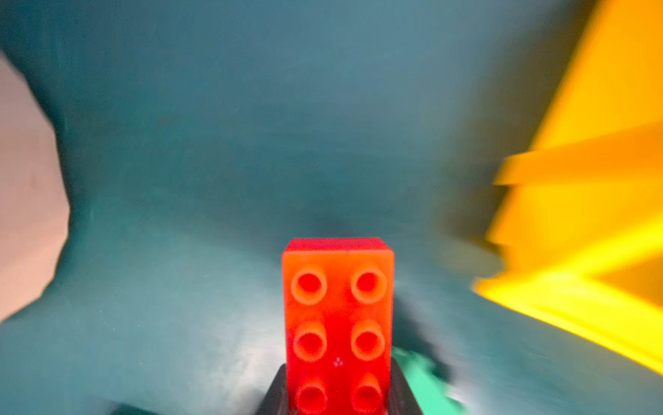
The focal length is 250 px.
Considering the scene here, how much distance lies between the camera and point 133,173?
0.135 m

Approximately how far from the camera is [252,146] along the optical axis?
0.134 m

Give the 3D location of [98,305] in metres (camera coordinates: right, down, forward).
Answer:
(-0.132, 0.052, 0.139)

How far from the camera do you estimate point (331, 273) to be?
0.241ft

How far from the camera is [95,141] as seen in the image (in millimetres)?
134

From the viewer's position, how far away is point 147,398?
0.142 meters

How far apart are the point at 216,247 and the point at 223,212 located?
0.019 m

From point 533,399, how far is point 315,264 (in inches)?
6.68

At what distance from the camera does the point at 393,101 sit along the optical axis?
0.133 metres

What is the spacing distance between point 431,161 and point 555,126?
6.4cm

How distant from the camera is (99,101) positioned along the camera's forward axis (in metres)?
0.133

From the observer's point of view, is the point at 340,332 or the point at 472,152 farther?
the point at 472,152

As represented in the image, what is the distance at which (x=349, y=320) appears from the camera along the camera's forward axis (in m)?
0.074

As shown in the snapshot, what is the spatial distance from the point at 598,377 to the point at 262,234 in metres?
0.211

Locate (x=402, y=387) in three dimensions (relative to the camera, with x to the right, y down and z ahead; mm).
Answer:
(22, 52, 74)

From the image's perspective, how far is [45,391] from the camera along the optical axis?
142mm

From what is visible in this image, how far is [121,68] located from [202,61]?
4.1 cm

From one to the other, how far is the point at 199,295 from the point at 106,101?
0.107m

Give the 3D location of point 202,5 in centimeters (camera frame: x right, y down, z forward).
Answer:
(-6.5, -9.4, 13.0)

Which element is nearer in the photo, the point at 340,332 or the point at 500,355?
the point at 340,332
